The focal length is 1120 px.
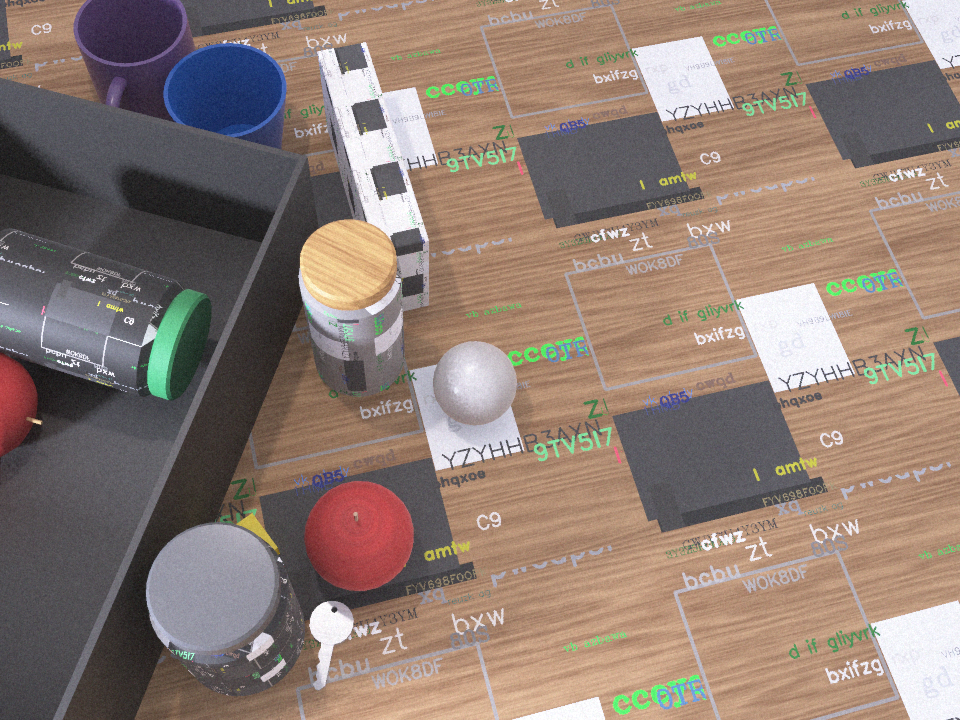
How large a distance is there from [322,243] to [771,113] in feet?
1.393

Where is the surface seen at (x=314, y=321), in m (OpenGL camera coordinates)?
(-0.103, 0.024, -0.698)

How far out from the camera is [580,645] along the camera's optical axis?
711 mm

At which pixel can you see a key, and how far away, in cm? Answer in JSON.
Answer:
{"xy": [329, 634], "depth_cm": 70.4}

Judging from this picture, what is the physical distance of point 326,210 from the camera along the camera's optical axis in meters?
0.850

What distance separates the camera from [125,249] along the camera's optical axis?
0.824m

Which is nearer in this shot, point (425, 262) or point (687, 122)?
point (425, 262)

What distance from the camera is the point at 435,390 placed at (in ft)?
2.458

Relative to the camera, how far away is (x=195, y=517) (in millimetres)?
693

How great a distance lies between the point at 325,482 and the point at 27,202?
319mm

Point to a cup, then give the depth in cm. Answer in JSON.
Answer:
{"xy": [229, 93], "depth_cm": 85.3}

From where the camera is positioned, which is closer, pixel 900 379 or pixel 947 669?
pixel 947 669

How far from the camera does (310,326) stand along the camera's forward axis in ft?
2.345

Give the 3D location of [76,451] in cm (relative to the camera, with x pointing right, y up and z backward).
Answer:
(-27.0, -6.1, -75.2)

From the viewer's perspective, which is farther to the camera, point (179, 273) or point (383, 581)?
point (179, 273)

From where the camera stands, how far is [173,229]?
32.81 inches

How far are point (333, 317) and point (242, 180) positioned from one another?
148 millimetres

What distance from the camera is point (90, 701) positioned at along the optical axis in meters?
0.596

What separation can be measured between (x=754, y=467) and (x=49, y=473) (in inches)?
18.64
